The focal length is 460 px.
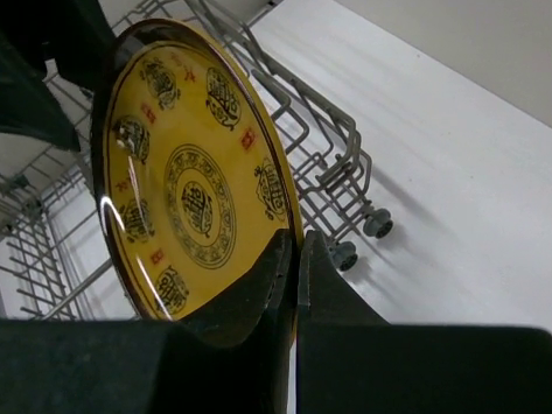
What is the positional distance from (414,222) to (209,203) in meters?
0.365

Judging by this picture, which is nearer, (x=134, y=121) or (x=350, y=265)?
(x=134, y=121)

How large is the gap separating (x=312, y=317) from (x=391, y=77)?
0.587 m

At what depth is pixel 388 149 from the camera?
0.564 m

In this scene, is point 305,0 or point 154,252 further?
point 305,0

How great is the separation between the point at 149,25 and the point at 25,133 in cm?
7.6

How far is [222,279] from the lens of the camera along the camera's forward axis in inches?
7.83

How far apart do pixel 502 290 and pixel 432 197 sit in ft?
0.417

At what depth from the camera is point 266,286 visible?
0.314 ft

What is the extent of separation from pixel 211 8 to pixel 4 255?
535 millimetres

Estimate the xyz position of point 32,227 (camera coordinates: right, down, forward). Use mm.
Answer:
(-386, 32, 763)

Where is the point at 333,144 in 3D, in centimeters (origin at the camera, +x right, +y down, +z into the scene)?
(7.4, -8.1, 58.4)

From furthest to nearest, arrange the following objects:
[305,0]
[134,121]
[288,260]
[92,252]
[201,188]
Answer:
1. [305,0]
2. [92,252]
3. [134,121]
4. [201,188]
5. [288,260]

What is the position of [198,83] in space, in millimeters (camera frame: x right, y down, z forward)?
(-29, -48, 177)

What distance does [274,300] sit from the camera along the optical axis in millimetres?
89

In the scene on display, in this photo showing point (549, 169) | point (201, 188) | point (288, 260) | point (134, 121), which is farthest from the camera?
point (549, 169)

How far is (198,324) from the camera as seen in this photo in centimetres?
7.6

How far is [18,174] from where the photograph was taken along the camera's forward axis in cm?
76.9

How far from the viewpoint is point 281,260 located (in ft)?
0.369

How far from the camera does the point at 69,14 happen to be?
216mm

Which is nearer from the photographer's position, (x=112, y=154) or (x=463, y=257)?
(x=112, y=154)

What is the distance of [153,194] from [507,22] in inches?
15.08

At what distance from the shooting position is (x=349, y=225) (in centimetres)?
53.3
